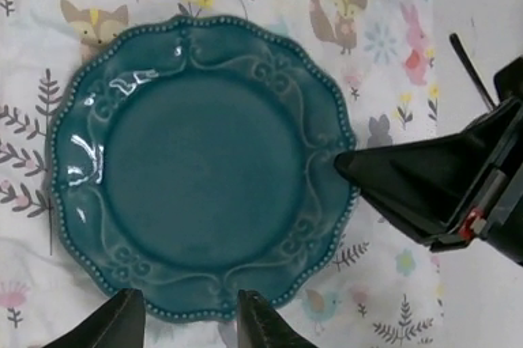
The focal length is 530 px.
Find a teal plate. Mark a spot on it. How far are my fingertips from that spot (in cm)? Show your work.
Where the fingertips would meet: pixel (187, 299), depth ≈ 14.9 cm
Teal plate: pixel (196, 137), depth ≈ 36.8 cm
Forward = object depth − fingertip depth = 36.8 − 14.9 = 21.9 cm
Right of the fingertips ≈ -0.2 cm
Down from the fingertips ≈ -8.8 cm
Distance = √(forward² + right² + down²) = √(21.9² + (-0.2)² + (-8.8)²) = 23.6 cm
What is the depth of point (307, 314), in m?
0.449
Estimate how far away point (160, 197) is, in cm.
36.1
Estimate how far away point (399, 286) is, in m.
0.503
